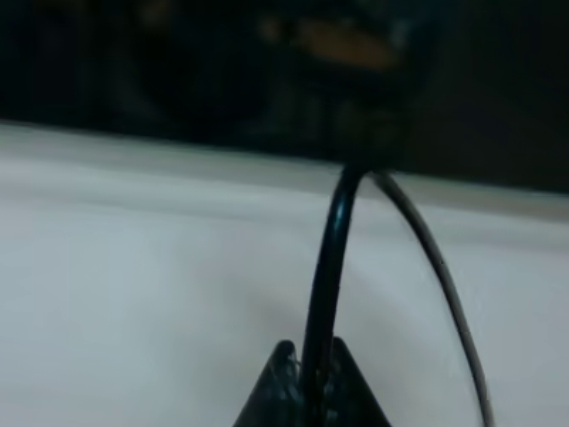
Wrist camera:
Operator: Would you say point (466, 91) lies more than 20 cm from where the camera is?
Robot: yes
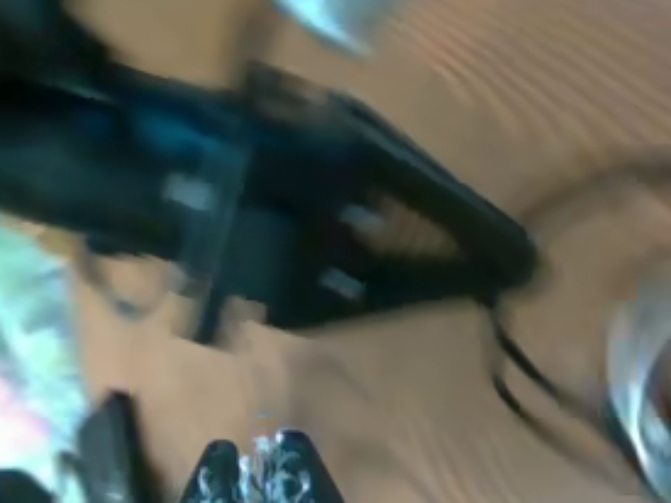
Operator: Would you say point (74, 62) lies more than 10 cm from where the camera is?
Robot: yes
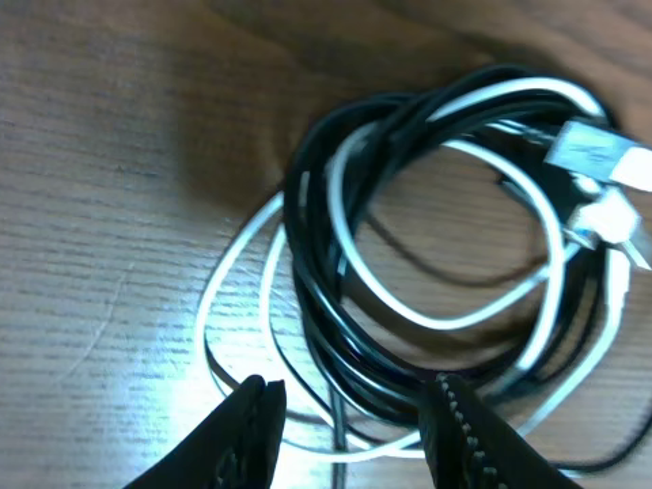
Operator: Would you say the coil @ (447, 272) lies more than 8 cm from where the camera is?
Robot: yes
